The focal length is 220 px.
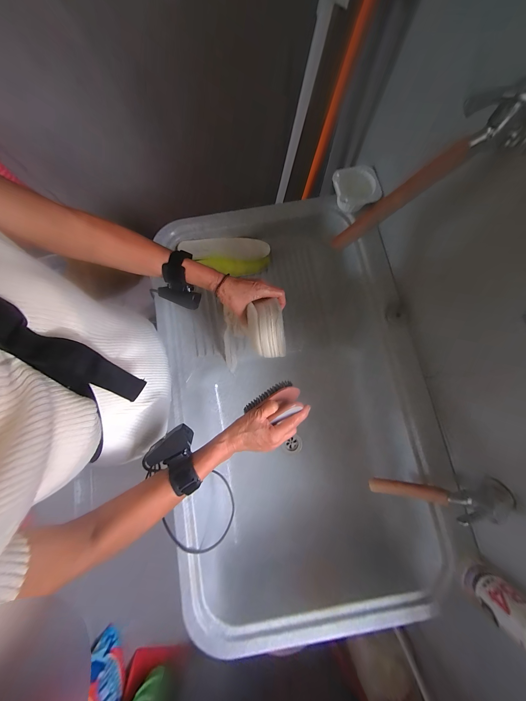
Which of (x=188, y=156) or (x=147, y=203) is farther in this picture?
(x=147, y=203)

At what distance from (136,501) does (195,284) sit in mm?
334

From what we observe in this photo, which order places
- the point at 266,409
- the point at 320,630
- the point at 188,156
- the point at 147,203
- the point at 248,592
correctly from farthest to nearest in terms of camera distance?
1. the point at 147,203
2. the point at 188,156
3. the point at 248,592
4. the point at 320,630
5. the point at 266,409

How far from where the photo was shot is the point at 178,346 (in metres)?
0.523

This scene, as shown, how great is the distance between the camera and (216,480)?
1.877ft

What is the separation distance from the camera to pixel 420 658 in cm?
62.0

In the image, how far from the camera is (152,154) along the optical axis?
54.6 centimetres

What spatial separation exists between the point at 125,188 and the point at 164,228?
0.197 meters

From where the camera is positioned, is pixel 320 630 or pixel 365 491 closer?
pixel 320 630

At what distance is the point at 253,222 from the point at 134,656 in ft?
6.370

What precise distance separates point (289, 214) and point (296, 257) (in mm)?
102

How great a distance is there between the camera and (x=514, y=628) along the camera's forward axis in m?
0.310

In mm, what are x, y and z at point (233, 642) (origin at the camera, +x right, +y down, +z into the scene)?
(-54, 524, 402)

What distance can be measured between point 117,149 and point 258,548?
101.6 cm

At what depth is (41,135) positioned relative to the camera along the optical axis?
0.501 meters

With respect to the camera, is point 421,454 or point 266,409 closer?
point 266,409

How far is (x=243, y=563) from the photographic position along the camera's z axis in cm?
51.0

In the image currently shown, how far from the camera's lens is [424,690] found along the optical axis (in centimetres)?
57.0

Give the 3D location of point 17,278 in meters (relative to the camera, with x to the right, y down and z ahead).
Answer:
(-0.206, -0.060, 0.188)

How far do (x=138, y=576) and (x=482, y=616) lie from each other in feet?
5.857

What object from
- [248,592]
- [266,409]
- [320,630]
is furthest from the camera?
[248,592]

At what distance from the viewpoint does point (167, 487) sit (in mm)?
319

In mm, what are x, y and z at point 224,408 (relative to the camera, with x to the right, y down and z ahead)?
(-115, 174, 665)
